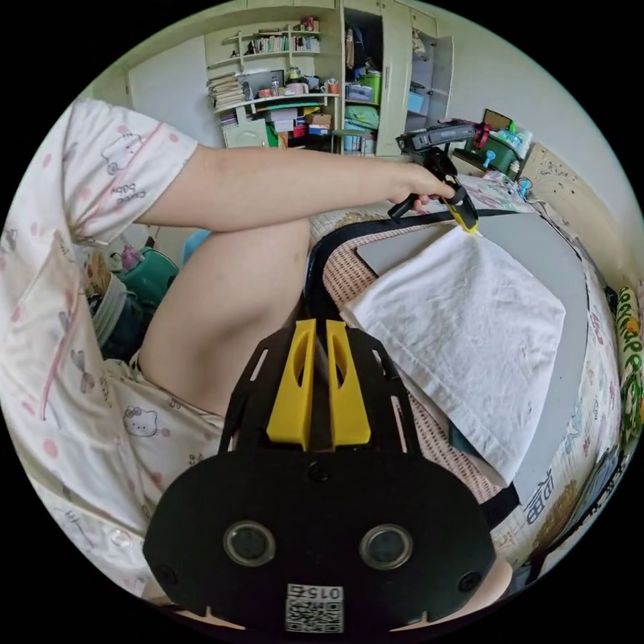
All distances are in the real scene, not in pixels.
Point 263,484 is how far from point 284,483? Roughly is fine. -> Approximately 6 millimeters.
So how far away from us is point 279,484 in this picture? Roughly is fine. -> It's about 42 millimeters away.
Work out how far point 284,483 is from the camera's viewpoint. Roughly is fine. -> Depth: 43 millimeters.
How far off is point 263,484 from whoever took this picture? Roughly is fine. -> Point 263,484 sits about 42 millimeters away.
